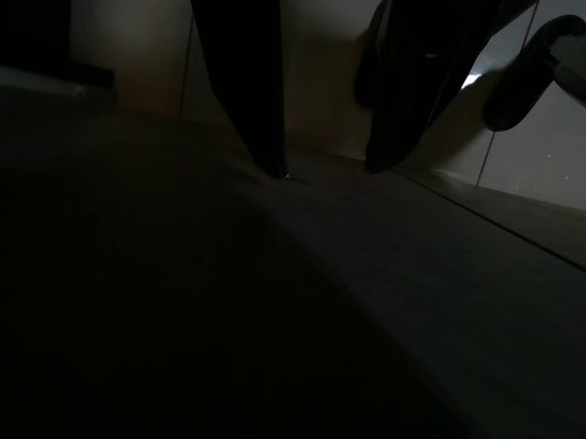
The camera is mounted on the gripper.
Prompt: Given 13cm, is pixel 500,356 nearer the camera than that?
Response: Yes.

Prompt: Given 50cm, is pixel 118,87 nearer the camera than that?
Response: No.

Prompt: Given 6cm, is pixel 483,353 nearer the camera than that?
Response: No.

Prompt: Given 27cm, is pixel 499,76 nearer the camera than that?
Response: No.

Prompt: Given 40cm, is pixel 536,41 nearer the camera than that?
Response: No.

Prompt: Given 30cm, is pixel 470,139 nearer the camera than that?
Response: No.

